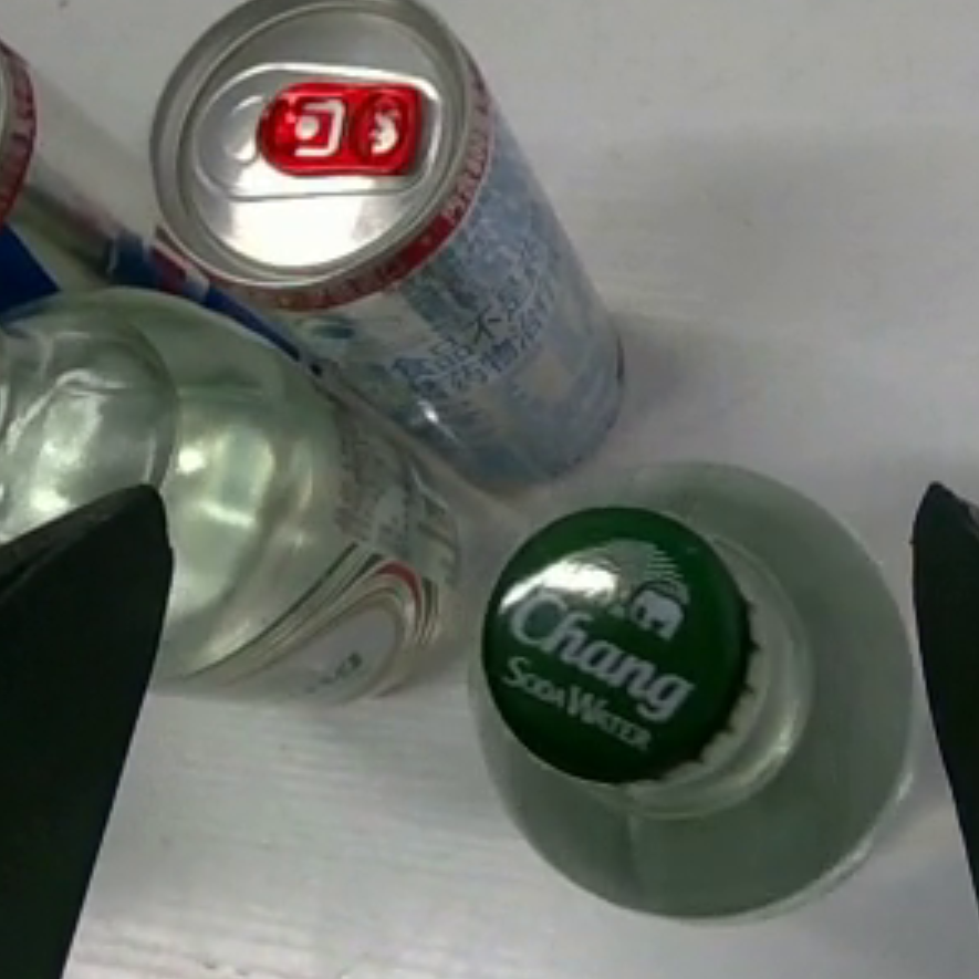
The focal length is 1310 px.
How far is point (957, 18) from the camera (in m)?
0.322
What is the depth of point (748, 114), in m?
0.327
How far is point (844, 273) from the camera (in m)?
0.309
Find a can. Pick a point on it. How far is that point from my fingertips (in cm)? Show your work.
Where the fingertips would meet: pixel (534, 530), depth ≈ 14.9 cm
Can: pixel (343, 177), depth ≈ 19.2 cm
Forward = object depth - fingertip depth = 19.2 - 14.9 = 4.3 cm
Right of the fingertips ≈ -3.0 cm
Down from the fingertips ≈ -4.6 cm
Total distance = sqrt(forward^2 + right^2 + down^2) = sqrt(4.3^2 + (-3.0)^2 + (-4.6)^2) = 7.0 cm
